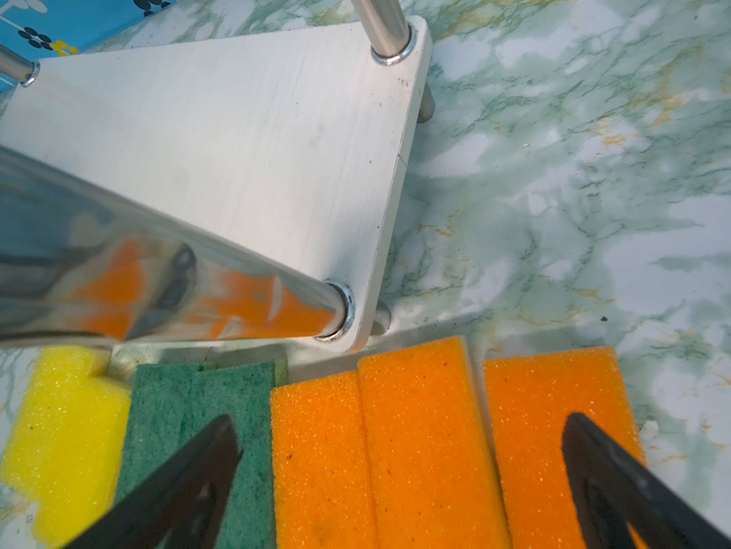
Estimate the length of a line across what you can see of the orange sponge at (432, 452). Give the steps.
Real span ≈ 6.9 cm
Edge pixels: (371, 465), (486, 441)
Span in the image = √((486 - 371)² + (465 - 441)²) = 117 px
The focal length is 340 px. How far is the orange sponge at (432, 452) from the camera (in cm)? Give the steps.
Distance from the camera = focal length × real span / span in the image = 340 × 6.9 / 117 = 20.1 cm
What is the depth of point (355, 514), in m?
0.193
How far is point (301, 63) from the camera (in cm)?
23.9
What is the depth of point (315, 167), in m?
0.211
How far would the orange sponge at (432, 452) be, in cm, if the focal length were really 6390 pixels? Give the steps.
Distance from the camera = focal length × real span / span in the image = 6390 × 6.9 / 117 = 376.8 cm
